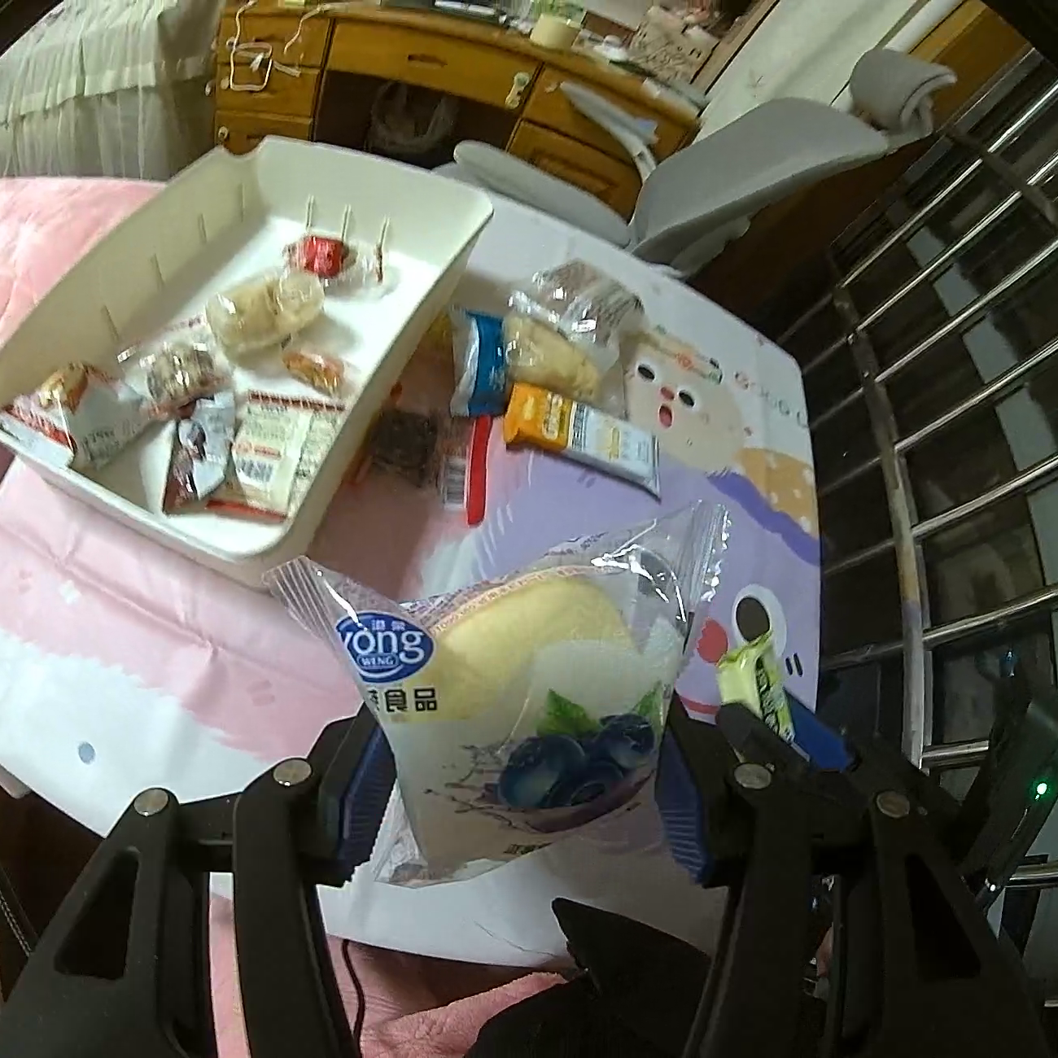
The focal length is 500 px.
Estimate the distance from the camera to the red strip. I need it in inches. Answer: 12 inches
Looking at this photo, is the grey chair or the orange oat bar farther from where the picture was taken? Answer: the grey chair
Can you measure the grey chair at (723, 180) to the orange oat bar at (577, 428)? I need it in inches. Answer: 20 inches
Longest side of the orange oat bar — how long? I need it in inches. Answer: 5 inches
